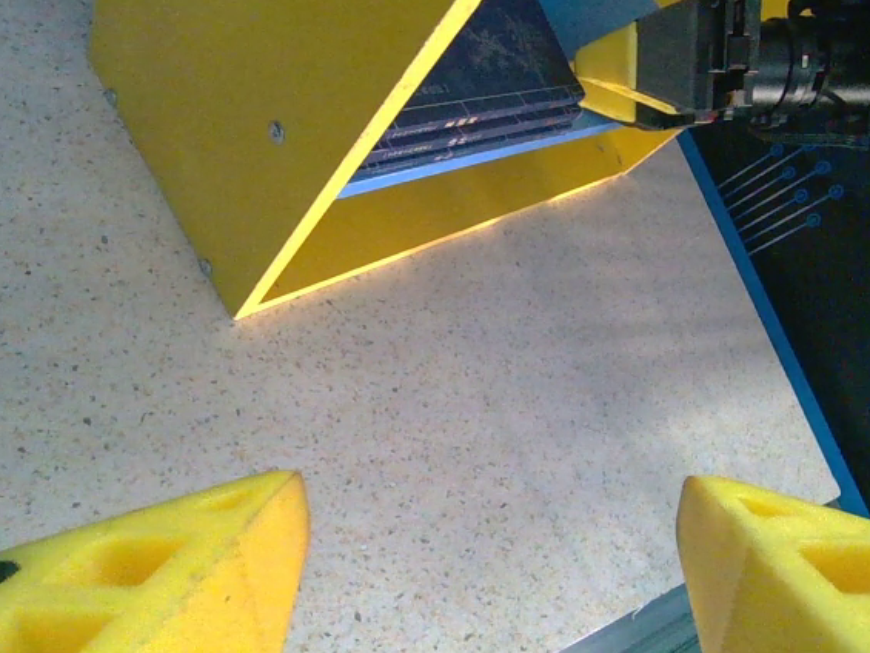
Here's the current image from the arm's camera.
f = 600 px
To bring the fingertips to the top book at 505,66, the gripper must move 0.006 m right, 0.029 m up and 0.290 m forward.
